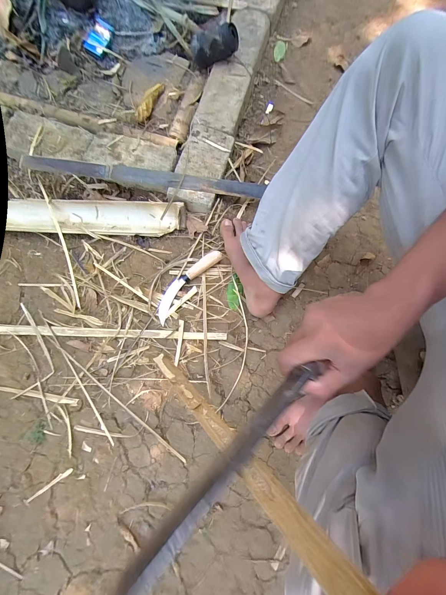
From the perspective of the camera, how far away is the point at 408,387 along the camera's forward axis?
1.640ft

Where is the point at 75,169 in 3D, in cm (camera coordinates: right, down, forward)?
(-33.0, -28.8, 58.8)

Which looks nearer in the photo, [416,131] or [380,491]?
[380,491]

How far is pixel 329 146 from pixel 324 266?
0.986ft

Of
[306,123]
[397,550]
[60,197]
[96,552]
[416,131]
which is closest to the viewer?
[397,550]

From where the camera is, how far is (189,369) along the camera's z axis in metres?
0.568

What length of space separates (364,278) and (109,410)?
0.652 metres

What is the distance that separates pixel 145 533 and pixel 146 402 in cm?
24.8

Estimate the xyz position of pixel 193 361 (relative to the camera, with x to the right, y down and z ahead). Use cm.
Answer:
(-6.5, 13.8, 57.0)

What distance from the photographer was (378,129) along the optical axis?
340mm

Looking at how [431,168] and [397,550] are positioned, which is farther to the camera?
[431,168]

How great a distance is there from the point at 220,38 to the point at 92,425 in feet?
3.208

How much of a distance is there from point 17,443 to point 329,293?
30.14 inches

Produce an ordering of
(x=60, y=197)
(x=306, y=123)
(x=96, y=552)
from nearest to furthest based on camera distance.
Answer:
(x=96, y=552), (x=60, y=197), (x=306, y=123)

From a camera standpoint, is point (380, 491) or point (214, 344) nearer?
point (380, 491)

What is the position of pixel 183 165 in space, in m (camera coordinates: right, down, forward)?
(-0.094, -0.314, 0.624)

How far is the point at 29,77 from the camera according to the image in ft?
2.388

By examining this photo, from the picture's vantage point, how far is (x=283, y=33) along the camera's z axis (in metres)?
0.842

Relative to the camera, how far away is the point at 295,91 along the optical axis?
783mm

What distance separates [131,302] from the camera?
587 millimetres

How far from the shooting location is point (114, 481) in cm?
54.1

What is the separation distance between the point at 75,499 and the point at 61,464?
2.94 inches

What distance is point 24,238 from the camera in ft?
2.195
